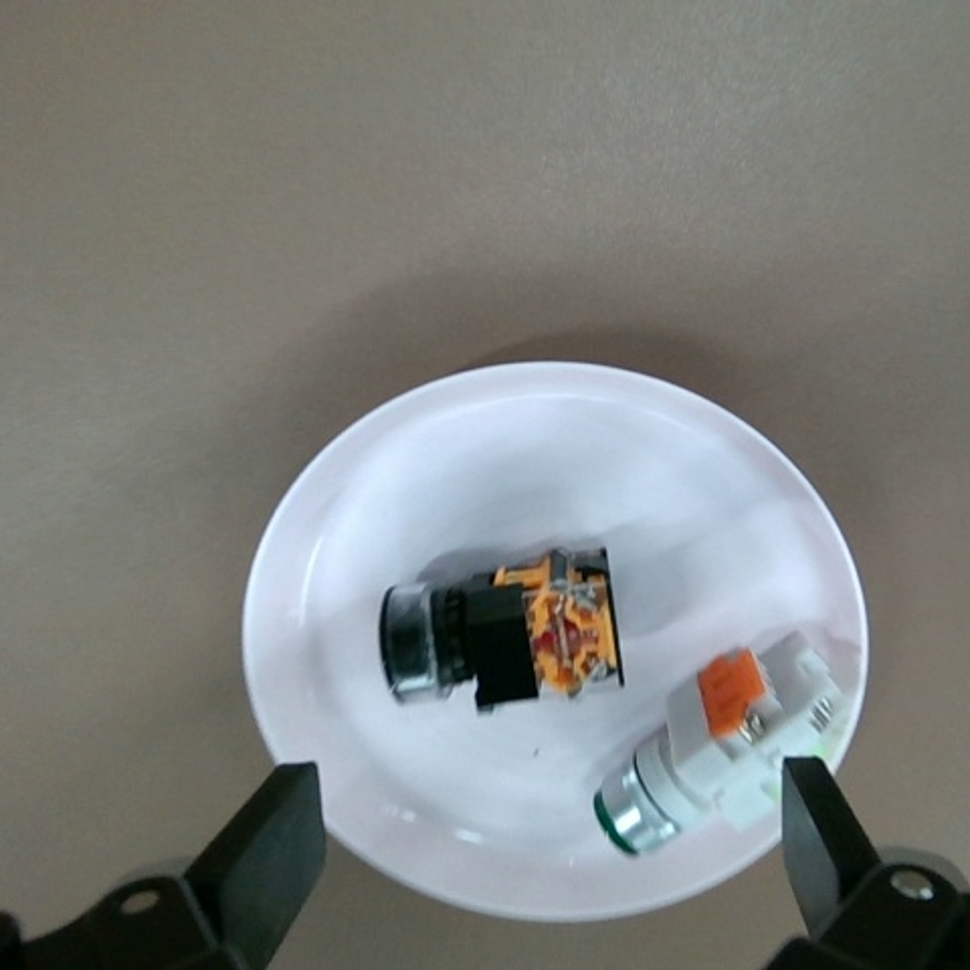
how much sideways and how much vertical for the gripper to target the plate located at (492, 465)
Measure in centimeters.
Left by 2.1 cm, then up by 5.8 cm.
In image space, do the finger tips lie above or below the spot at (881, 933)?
Above.
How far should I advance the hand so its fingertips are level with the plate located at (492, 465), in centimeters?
7.4 cm.
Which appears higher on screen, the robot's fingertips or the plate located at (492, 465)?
The plate located at (492, 465).
